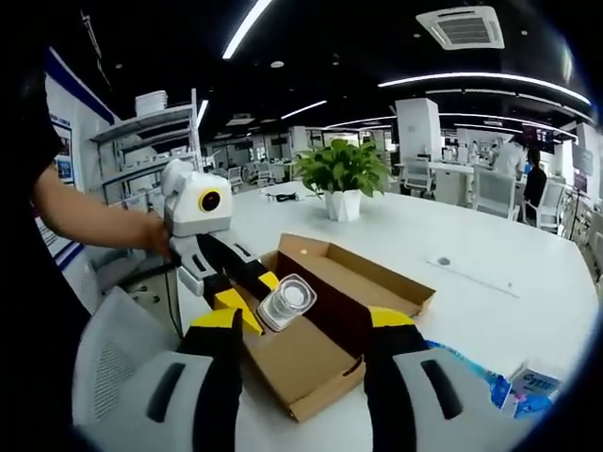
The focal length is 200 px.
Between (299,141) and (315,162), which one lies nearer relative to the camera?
(315,162)

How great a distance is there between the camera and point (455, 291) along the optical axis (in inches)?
12.52

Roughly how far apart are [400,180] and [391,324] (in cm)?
370.3

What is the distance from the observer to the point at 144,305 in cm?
135.2

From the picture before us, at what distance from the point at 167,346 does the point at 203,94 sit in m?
4.442

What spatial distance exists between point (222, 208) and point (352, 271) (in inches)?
13.19

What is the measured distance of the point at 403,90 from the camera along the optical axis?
12.842 ft

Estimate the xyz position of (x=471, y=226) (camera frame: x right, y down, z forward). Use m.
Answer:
(0.660, 0.015, 0.568)

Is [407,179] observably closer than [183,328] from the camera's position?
No

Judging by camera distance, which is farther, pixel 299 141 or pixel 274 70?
pixel 299 141

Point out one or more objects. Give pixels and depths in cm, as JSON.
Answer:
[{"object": "plant", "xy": [342, 173], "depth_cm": 65.4}, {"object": "box", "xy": [325, 311], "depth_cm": 31.4}]

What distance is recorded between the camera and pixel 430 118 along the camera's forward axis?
393.6cm

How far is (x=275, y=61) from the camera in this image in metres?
2.467

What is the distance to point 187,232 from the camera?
0.185 meters

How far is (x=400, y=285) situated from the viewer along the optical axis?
34.6 centimetres

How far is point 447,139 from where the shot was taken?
4.680 m

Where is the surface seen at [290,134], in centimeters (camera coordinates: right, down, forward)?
(-38.9, -289.5, 603.9)

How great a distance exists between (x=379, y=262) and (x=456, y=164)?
5.159 m
